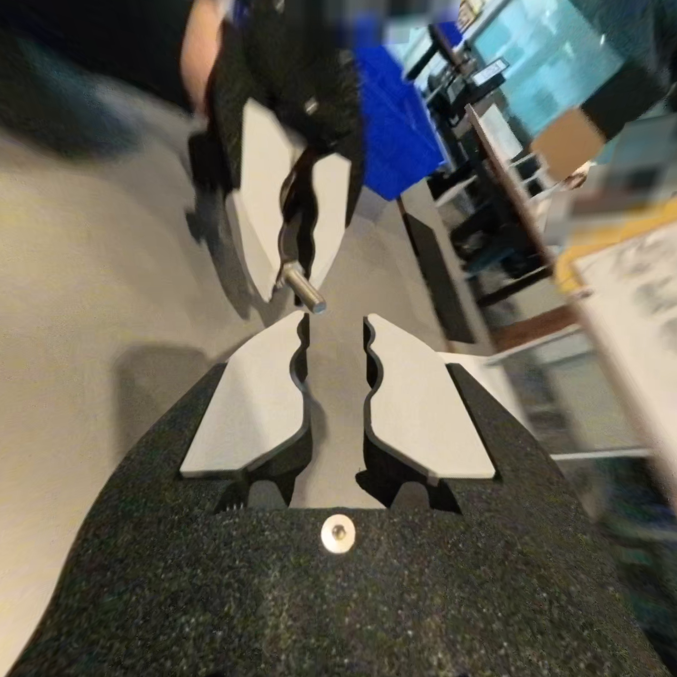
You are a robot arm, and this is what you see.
depth to the point at [525, 65] ... 3792 mm
distance from camera to the point at [265, 420] ... 73 mm
depth at the point at [226, 477] ... 61 mm
the point at [218, 319] camera range ... 206 mm
the point at [606, 430] distance from lens ... 2835 mm
depth at the point at [532, 26] ... 3765 mm
distance from camera to the point at [14, 262] ... 146 mm
line length the point at [226, 477] to the point at [218, 319] ... 164 mm
